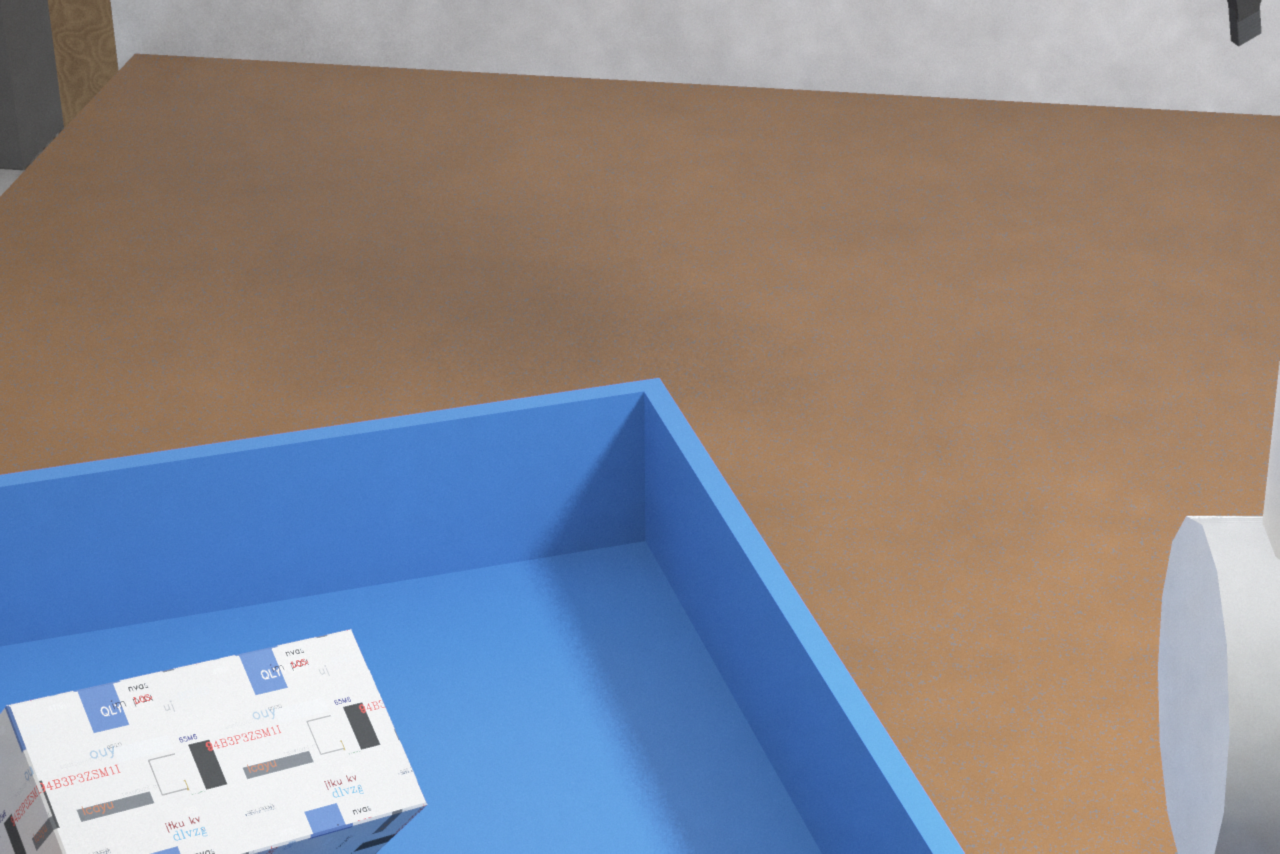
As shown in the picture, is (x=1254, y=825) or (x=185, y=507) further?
(x=185, y=507)

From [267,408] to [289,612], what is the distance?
18.0 centimetres

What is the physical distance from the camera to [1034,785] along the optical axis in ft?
3.032

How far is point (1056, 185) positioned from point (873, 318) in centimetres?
19.6

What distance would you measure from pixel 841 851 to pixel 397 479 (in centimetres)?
25.9

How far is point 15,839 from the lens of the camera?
761mm

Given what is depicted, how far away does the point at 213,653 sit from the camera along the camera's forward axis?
3.273 ft

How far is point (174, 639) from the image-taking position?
3.302ft

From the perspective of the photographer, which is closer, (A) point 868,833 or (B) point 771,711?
(A) point 868,833

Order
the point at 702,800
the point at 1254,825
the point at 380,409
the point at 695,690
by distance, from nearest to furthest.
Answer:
the point at 1254,825
the point at 702,800
the point at 695,690
the point at 380,409

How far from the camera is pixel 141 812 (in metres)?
0.756

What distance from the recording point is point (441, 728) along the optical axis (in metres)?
0.953

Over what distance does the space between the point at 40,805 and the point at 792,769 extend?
0.283 m

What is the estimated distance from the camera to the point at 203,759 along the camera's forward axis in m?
0.776

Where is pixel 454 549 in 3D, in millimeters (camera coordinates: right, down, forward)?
(-77, 51, 1043)

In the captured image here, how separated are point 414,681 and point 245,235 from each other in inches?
17.09

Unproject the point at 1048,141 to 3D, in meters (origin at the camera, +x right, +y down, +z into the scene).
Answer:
(0.234, -0.163, 1.447)

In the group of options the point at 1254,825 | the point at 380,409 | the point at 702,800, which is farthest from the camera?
the point at 380,409

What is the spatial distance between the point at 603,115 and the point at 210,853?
2.616ft

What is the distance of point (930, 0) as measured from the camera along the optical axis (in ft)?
4.852

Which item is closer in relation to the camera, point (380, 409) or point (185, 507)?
point (185, 507)

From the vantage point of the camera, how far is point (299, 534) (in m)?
1.018

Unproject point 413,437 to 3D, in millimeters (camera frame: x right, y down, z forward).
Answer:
(-91, 4, 1012)
